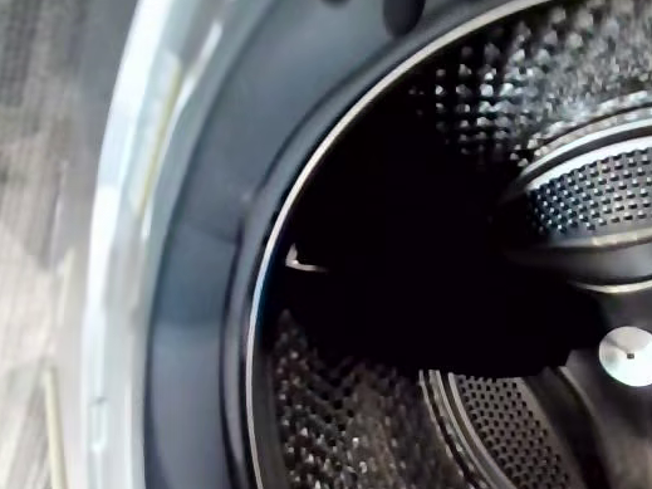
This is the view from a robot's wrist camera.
How much distance separates the camera from pixel 216,179? A rough figure will do. Reply in plain English.
About 12 cm from the camera.

What depth does the camera see pixel 230,252 at? A rough figure will do. Reply in plain English.
Depth: 12 cm.

Could you estimate how far pixel 474,92 is from the camera? A rough figure will do. Reply in plain English.
Its depth is about 10 cm.

distance from camera to pixel 319,15? A rough figure will do. Reply in plain English.
Approximately 10 cm.

Distance to pixel 18,470 exceeds distance to pixel 76,10 by how much? A rough figure will do. Reply in plain English.
Approximately 6 cm.

What distance is pixel 156,150 from the camera at? A rough figure will do. Reply in plain English.
Its depth is about 8 cm.

